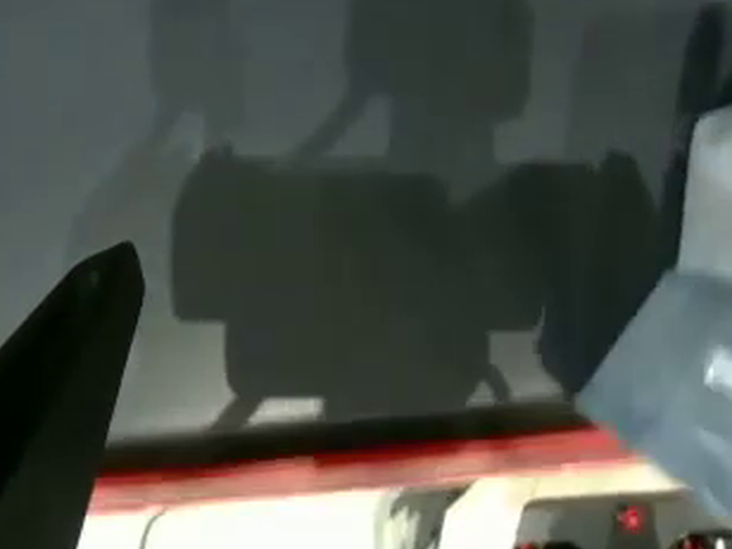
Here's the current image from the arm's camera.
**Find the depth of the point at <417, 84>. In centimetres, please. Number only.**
19

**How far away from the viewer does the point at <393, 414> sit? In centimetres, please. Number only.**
19

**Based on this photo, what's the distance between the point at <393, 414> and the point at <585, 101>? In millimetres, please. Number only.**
88

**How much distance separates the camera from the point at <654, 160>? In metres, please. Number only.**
0.19

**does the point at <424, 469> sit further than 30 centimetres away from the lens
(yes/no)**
no

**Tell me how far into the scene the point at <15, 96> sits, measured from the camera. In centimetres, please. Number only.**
19

